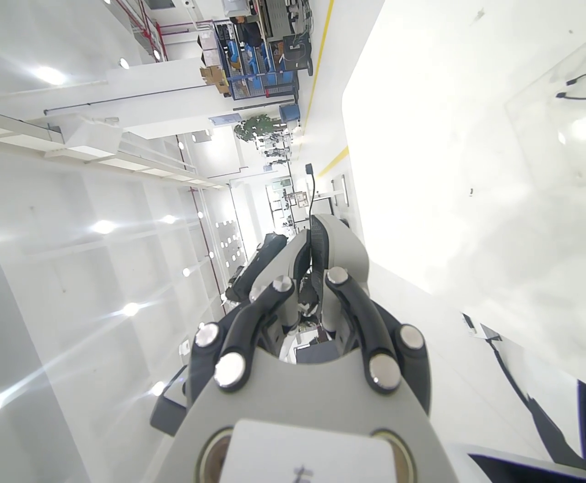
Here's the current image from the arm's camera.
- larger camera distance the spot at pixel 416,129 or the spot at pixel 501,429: the spot at pixel 501,429
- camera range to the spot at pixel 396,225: 51 cm
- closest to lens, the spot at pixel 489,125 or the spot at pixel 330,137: the spot at pixel 489,125
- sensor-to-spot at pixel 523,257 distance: 24 cm
